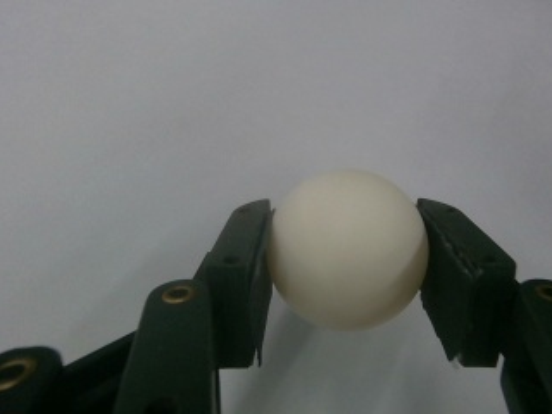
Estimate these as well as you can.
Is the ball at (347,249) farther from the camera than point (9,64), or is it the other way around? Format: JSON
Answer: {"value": "point (9,64)"}
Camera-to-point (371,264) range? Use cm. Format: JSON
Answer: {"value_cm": 6.8}
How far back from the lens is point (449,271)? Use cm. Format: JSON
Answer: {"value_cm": 6.8}
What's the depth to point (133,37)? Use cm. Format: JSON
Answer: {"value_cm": 20.9}
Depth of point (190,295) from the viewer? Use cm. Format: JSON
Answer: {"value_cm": 6.6}
